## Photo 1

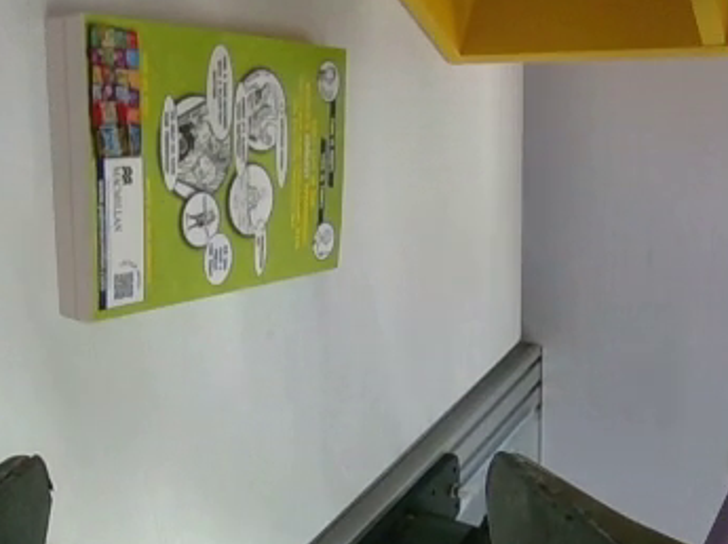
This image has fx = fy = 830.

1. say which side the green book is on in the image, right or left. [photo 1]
left
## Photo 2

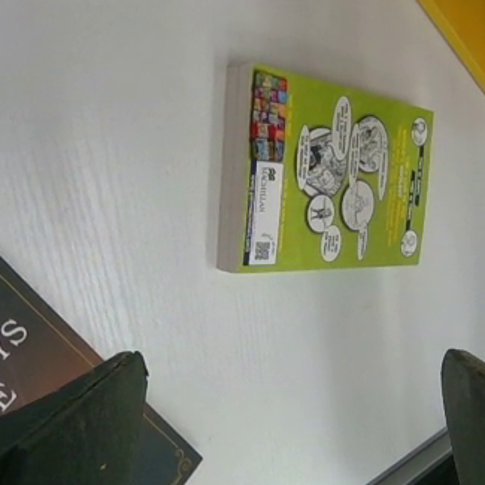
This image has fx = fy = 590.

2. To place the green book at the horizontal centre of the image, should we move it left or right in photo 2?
left
